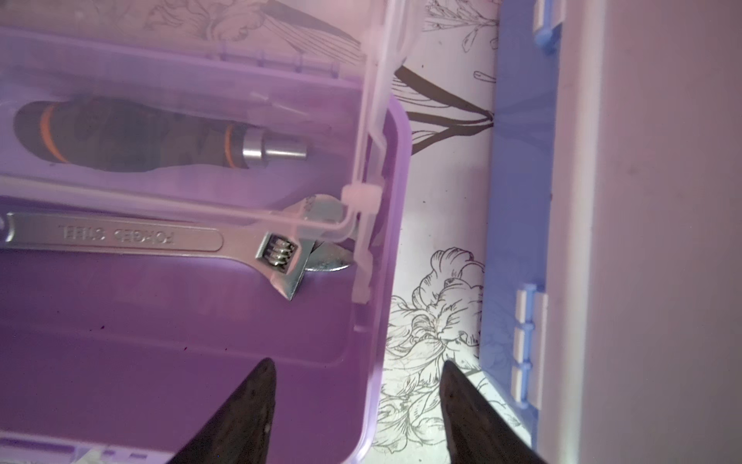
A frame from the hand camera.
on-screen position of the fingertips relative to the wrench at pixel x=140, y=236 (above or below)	Below.
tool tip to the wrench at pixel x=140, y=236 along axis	9 centimeters.
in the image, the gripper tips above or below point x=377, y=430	Above.
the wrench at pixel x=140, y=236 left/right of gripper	Left.
